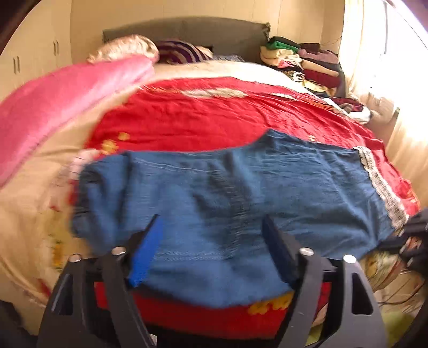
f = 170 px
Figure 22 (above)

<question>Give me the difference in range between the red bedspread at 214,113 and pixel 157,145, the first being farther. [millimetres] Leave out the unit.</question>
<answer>84</answer>
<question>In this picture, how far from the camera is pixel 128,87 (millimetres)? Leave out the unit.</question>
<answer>613</answer>
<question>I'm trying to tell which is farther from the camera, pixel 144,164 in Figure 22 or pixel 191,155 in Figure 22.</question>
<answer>pixel 191,155 in Figure 22</answer>
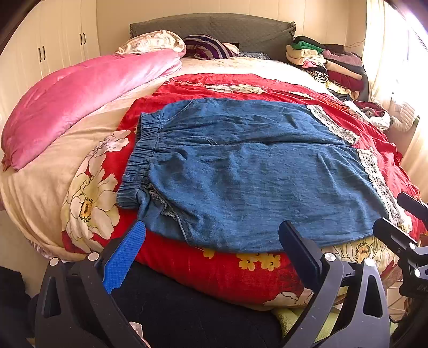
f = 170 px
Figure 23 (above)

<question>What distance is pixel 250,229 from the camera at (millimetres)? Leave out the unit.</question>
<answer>175</answer>
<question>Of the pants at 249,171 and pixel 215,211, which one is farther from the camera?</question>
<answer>pants at 249,171</answer>
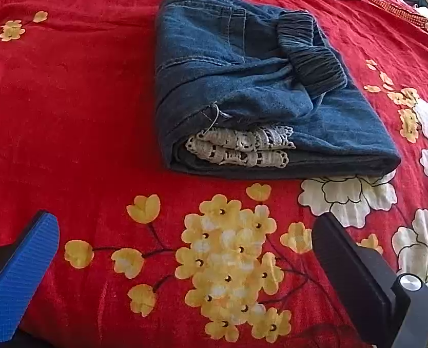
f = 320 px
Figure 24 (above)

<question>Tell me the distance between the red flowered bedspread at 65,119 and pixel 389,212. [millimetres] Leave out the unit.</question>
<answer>244</answer>
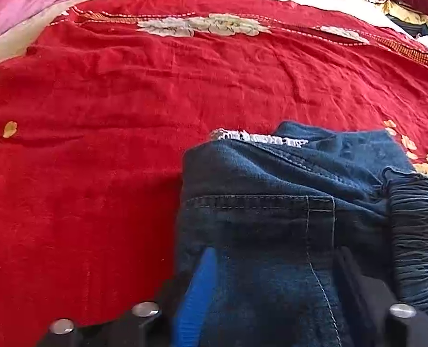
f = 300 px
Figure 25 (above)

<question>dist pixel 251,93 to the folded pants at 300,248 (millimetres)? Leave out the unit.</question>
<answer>190</answer>
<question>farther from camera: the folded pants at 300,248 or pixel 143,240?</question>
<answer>pixel 143,240</answer>
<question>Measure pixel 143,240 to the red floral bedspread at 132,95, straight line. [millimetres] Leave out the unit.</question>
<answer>147</answer>
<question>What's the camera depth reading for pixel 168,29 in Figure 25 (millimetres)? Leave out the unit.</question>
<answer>392</answer>
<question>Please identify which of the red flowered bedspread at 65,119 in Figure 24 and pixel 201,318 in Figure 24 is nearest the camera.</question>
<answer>pixel 201,318 in Figure 24</answer>
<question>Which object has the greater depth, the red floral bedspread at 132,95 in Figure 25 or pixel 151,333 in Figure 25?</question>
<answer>red floral bedspread at 132,95 in Figure 25</answer>
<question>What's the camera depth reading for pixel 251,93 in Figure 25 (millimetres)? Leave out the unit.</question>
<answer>284</answer>
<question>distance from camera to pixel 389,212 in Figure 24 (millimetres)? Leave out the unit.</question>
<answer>211</answer>
